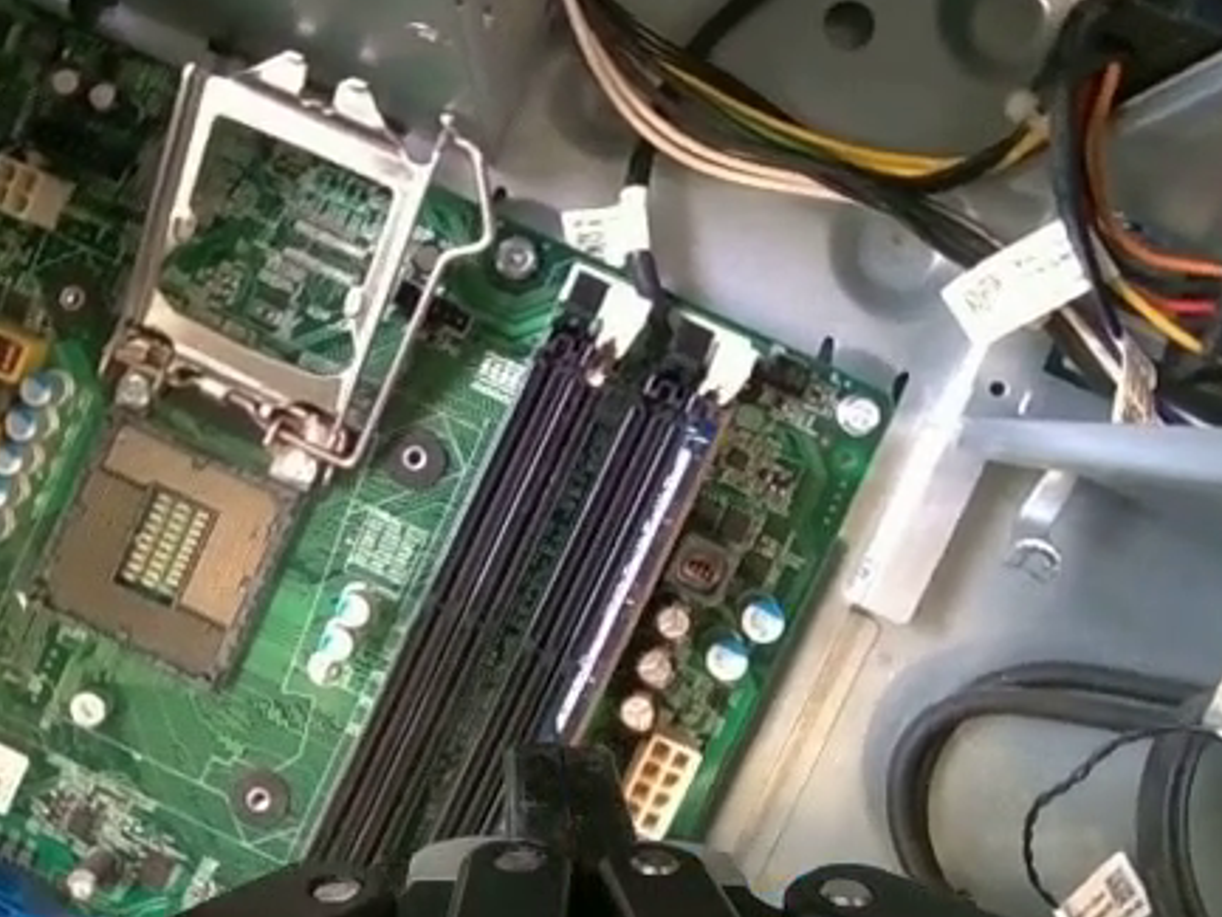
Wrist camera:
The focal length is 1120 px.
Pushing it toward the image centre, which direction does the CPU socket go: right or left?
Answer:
right
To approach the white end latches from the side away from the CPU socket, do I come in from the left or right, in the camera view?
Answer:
right
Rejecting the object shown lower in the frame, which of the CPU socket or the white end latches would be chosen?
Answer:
the white end latches
